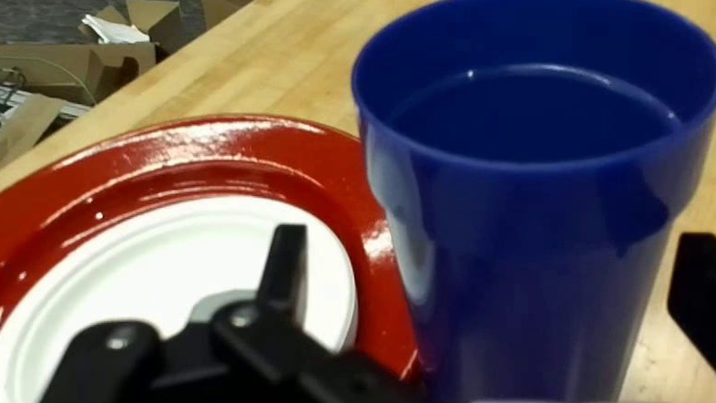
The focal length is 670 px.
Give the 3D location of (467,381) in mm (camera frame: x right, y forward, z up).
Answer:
(32, 198, -53)

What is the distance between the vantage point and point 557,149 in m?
0.198

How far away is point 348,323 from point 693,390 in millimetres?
134

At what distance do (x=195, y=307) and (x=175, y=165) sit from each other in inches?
4.03

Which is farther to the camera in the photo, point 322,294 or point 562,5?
point 322,294

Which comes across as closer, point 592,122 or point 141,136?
point 592,122

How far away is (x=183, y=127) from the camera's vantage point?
0.393 m

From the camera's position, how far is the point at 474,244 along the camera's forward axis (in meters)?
0.148

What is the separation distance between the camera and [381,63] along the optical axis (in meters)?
0.186

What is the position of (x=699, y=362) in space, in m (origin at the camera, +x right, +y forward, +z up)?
(0.135, 0.265, -0.064)

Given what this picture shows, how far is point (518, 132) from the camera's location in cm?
20.3

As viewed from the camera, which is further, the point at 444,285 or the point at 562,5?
the point at 562,5

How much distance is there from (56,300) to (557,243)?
0.244 meters

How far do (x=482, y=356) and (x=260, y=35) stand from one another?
0.421 meters

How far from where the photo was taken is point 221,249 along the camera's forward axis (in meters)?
0.323

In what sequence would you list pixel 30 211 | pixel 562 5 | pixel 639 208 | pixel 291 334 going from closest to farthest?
pixel 291 334 < pixel 639 208 < pixel 562 5 < pixel 30 211

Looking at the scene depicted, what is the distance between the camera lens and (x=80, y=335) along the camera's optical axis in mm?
108

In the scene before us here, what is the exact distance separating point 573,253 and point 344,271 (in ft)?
0.490

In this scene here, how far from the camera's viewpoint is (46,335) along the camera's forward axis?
29.4 centimetres

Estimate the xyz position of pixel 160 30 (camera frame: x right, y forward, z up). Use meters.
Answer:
(-0.788, 2.660, 0.685)

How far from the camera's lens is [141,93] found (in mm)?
493

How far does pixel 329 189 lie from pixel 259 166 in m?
0.047

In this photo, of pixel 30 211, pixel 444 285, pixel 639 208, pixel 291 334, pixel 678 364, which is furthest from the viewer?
pixel 30 211
